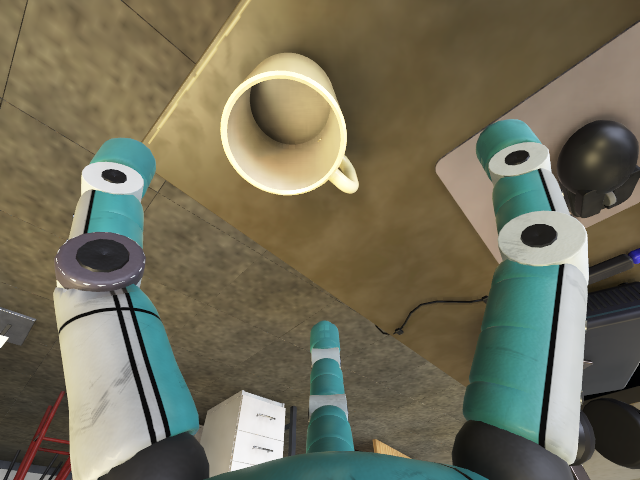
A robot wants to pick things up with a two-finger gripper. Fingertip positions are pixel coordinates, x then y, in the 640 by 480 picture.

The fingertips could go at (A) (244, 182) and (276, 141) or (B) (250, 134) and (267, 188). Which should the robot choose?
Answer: A

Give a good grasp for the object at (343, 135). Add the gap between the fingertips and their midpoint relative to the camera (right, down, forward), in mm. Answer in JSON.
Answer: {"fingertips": [[242, 73], [335, 126]], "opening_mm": 90, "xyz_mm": [-25, -122, 258]}

